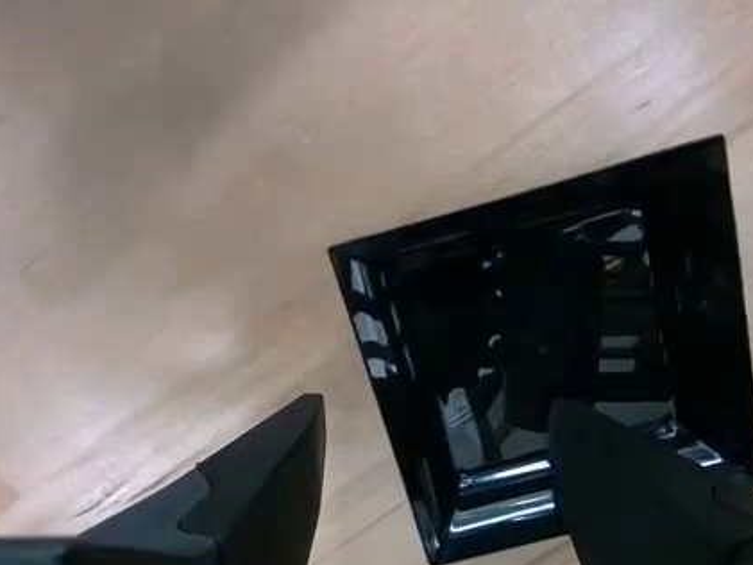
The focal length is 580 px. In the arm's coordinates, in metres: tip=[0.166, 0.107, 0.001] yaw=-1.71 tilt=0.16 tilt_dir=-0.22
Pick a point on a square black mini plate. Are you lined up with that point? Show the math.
Square black mini plate: at (553, 340)
Spot straight below the gripper: (446, 419)
Gap right in the image ~ 0.020 m
Gap up in the image ~ 0.016 m
Image right, in the arm's axes = (cos(yaw), sin(yaw)) = (cos(-1.71), sin(-1.71)) = (-0.139, -0.990)
Image up, in the arm's axes = (-sin(yaw), cos(yaw)) = (0.990, -0.139)
Move = gap right * image right + gap up * image up = 0.020 * (-0.139, -0.990) + 0.016 * (0.990, -0.139) = (0.013, -0.022) m
Target = tip + move = (0.166, 0.107) + (0.013, -0.022) = (0.179, 0.085) m
Length of the move = sqrt(0.013**2 + (-0.022)**2) = 0.026 m
Lined up (within 0.02 m)? 0.026 >= 0.02, so no
